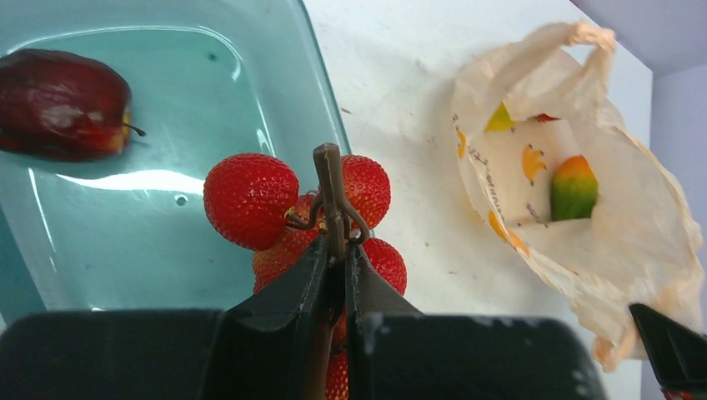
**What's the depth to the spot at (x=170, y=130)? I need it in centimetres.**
Roughly 30.9 centimetres.

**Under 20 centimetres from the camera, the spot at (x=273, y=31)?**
No.

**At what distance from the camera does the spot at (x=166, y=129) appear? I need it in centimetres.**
Roughly 30.7 centimetres.

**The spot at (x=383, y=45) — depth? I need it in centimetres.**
Roughly 42.5 centimetres.

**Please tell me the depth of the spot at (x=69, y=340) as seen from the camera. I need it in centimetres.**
Roughly 3.2 centimetres.

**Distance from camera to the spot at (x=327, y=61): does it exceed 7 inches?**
Yes.

